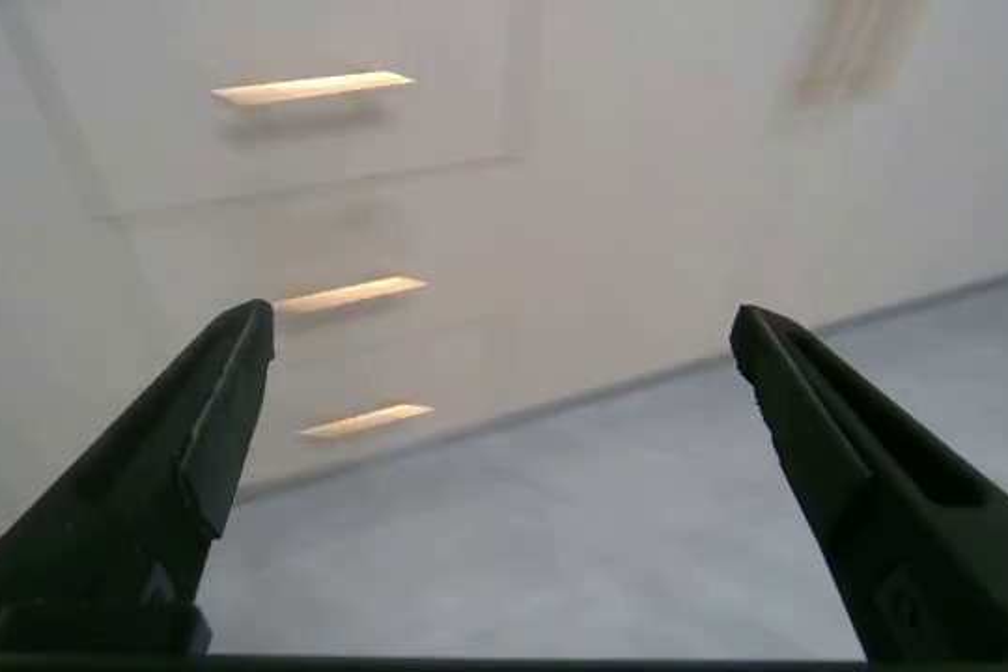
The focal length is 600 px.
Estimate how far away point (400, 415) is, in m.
0.814
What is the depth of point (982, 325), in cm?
116.0
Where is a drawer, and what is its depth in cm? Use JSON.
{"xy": [135, 56], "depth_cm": 44.5}
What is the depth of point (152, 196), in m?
0.520
